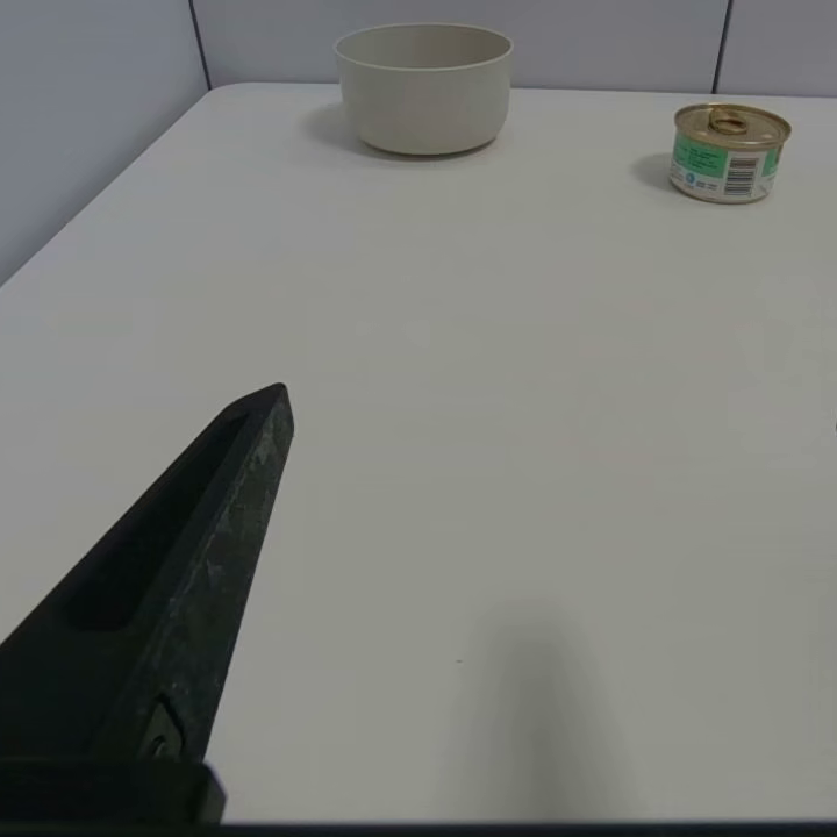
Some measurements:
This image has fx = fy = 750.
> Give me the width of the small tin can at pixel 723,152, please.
approximately 58 mm
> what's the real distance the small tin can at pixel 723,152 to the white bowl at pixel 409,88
approximately 185 mm
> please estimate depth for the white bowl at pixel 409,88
approximately 439 mm
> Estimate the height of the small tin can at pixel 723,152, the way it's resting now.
approximately 36 mm
